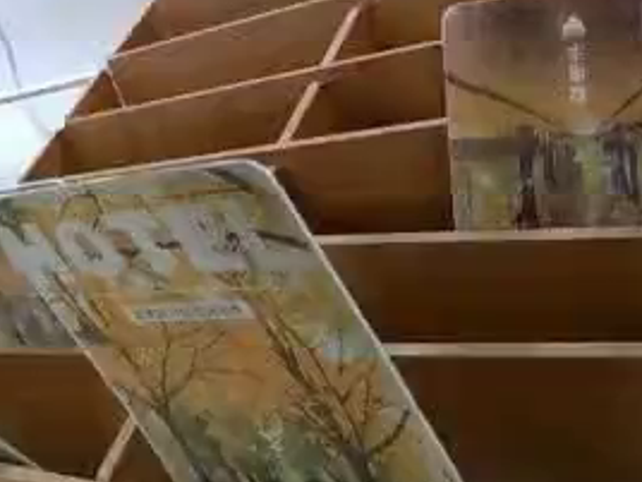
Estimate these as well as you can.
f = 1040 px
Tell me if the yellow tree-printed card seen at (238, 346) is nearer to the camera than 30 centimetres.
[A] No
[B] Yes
B
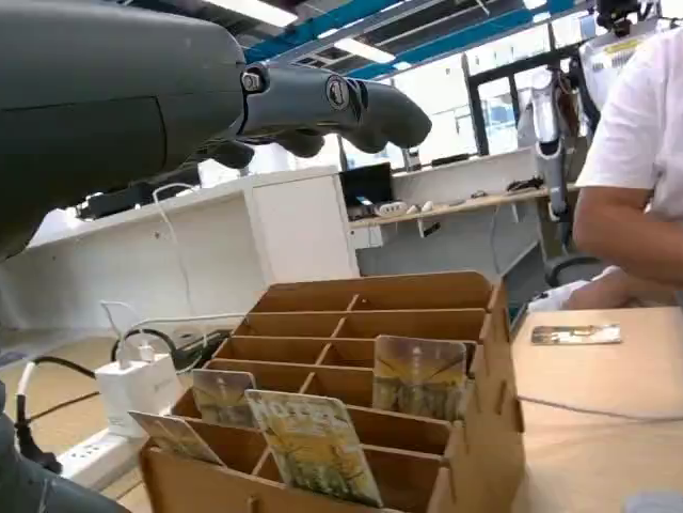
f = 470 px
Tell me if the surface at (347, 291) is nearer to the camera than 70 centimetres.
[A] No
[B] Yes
B
